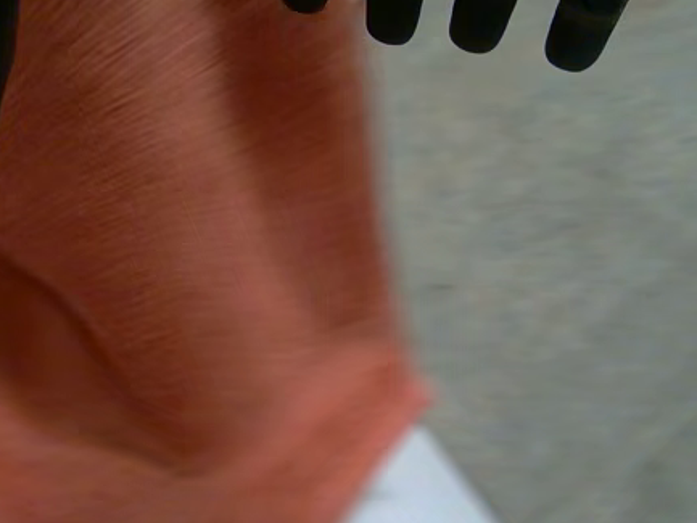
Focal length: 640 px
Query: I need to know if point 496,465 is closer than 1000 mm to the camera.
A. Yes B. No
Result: A. Yes
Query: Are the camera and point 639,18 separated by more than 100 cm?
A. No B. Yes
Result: A. No
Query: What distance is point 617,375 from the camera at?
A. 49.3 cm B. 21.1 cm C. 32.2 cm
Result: A. 49.3 cm
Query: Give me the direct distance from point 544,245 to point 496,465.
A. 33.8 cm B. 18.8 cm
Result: B. 18.8 cm
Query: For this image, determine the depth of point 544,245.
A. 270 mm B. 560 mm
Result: B. 560 mm
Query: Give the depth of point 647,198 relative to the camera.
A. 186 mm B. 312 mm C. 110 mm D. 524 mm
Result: D. 524 mm
